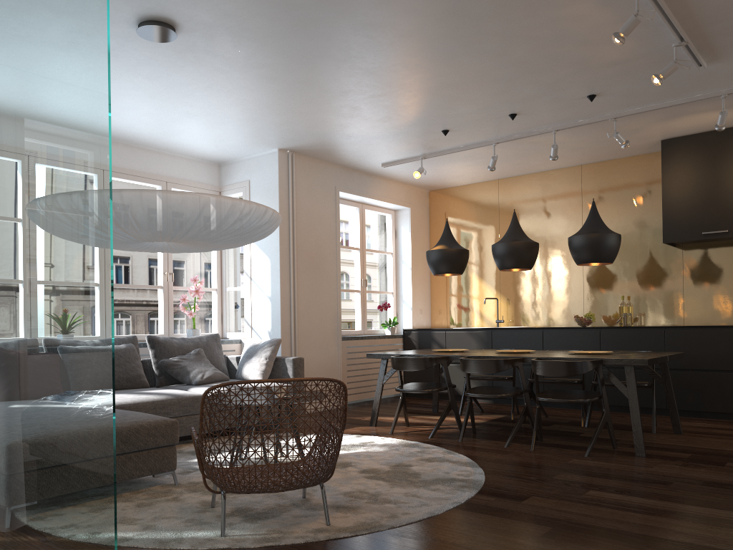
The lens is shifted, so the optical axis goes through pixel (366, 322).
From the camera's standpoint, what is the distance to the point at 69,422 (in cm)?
224

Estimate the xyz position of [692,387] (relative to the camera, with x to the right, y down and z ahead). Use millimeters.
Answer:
(3131, 626, 6079)

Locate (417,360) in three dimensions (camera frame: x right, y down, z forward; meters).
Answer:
(0.43, 0.32, 5.26)

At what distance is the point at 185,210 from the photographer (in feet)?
10.8

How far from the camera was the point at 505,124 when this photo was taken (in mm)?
5898

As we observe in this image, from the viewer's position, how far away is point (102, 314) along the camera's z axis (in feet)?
6.88

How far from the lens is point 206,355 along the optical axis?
611cm

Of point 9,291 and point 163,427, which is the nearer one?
point 9,291

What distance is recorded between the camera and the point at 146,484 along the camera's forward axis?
379 centimetres

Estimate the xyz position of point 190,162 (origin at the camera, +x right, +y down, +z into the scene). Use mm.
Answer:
(-1903, -1737, 6856)

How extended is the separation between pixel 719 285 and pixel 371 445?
4184 millimetres

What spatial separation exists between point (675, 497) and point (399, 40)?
3.20m

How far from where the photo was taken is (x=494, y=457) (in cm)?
443

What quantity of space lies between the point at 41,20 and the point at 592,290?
637cm

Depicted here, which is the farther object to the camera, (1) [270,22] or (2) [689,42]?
(2) [689,42]

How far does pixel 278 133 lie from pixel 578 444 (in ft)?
12.7

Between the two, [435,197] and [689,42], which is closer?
[689,42]

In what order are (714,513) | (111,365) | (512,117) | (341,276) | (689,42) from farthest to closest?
(341,276) > (512,117) > (689,42) > (714,513) > (111,365)

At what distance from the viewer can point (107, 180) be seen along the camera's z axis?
2.07 metres

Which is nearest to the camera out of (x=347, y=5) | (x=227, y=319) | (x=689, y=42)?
(x=347, y=5)

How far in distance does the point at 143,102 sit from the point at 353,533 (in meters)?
4.00

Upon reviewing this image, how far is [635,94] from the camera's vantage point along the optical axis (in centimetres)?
517

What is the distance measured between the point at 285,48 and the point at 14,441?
9.73 feet
